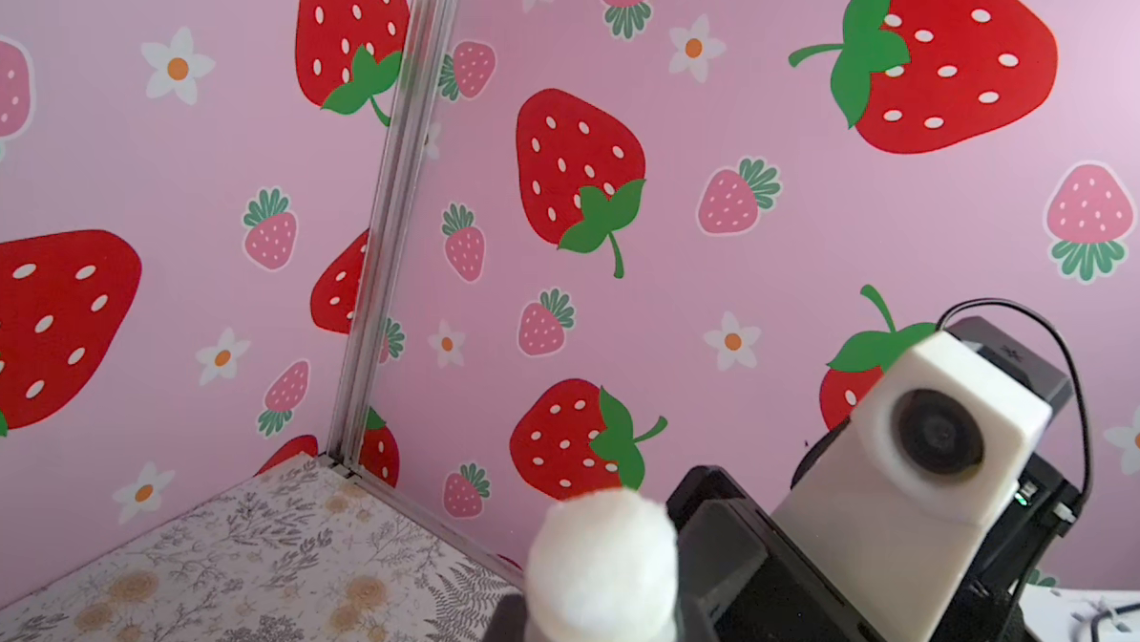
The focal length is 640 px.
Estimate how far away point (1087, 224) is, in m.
0.554
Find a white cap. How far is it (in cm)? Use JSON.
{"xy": [578, 585], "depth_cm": 6.5}
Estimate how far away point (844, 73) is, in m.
0.612
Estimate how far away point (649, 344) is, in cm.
72.8
